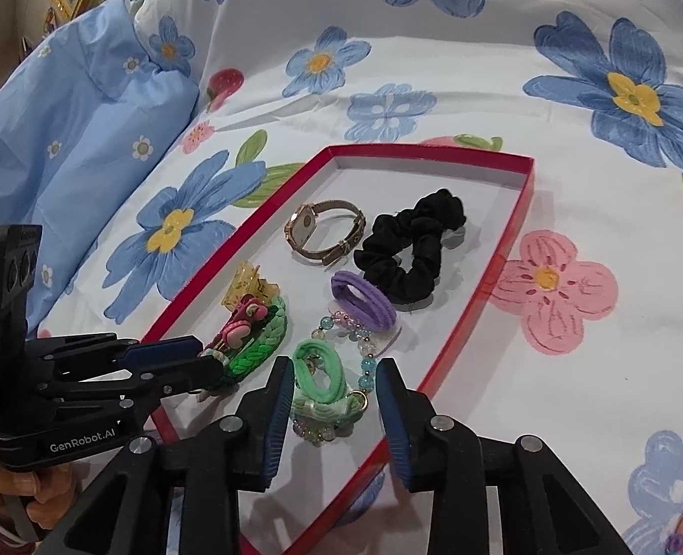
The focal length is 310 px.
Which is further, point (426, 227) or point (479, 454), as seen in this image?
point (426, 227)

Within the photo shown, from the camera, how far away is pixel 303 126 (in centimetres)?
36.7

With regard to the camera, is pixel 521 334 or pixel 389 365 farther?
pixel 521 334

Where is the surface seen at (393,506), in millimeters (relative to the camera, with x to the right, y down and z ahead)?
(24, 102, 109)

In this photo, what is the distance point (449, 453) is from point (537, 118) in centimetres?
28.9

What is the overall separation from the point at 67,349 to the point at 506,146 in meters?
0.356

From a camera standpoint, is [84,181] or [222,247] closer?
[222,247]

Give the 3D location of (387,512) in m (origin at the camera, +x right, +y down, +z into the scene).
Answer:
(0.022, 0.105, 0.108)

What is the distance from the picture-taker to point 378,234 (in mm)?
196

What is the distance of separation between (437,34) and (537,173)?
253mm

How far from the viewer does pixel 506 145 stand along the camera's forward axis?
0.703 ft

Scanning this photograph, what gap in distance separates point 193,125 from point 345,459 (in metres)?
0.646

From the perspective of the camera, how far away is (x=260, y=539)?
113mm

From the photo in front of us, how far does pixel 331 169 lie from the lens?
1.011 ft

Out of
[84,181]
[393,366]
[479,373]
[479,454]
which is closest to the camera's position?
[479,454]

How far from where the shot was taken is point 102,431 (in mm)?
83

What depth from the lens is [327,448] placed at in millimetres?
140

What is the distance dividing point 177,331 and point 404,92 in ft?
1.132

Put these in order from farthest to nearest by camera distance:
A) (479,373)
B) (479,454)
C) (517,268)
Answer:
(517,268), (479,373), (479,454)

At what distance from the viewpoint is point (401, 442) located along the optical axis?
0.256 ft

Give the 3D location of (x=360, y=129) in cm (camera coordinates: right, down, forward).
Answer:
(2.3, -17.0, 32.8)

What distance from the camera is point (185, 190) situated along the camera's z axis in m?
0.400

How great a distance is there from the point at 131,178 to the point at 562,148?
25.99 inches
